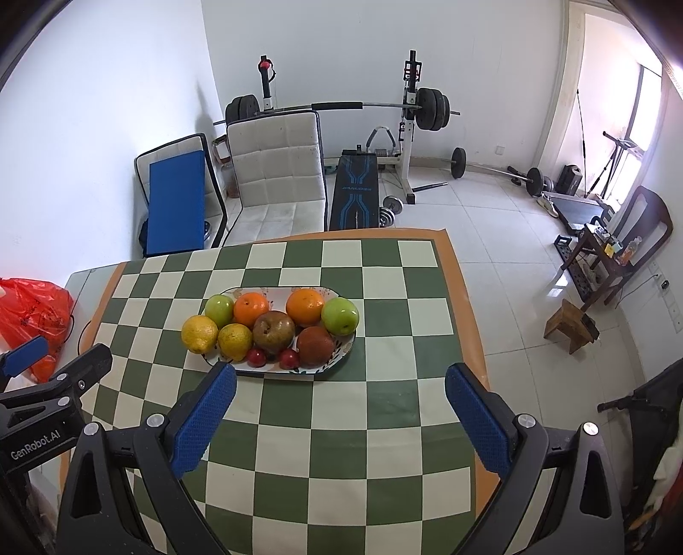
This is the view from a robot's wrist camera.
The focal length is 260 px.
distance from camera to the spot at column 413, row 173:
211 cm.
the spot at column 422, row 427 camera range:
33 cm.
the spot at column 413, row 141 ↔ the spot at column 561, row 314 distance:
181 cm.
depth reading for the spot at column 217, row 173:
178 cm.
